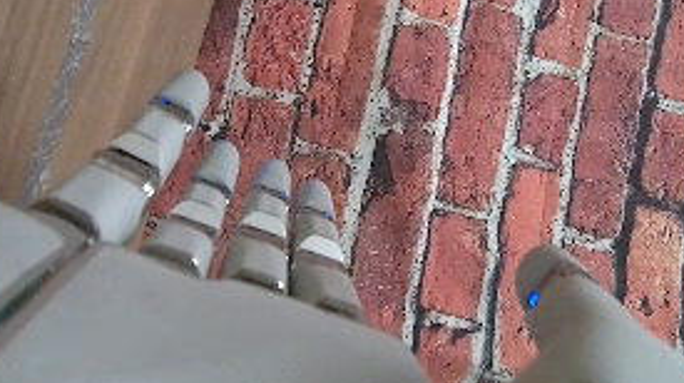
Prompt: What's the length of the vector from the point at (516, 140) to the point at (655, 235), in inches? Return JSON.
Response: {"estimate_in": 6.8}

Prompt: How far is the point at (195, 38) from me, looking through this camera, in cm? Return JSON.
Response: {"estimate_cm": 47.1}

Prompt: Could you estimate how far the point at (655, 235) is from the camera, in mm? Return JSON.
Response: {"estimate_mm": 575}

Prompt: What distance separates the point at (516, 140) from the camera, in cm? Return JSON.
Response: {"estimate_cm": 55.1}

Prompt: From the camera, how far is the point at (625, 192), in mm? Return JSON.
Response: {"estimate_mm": 571}

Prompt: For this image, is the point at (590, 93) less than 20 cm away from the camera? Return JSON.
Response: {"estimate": false}

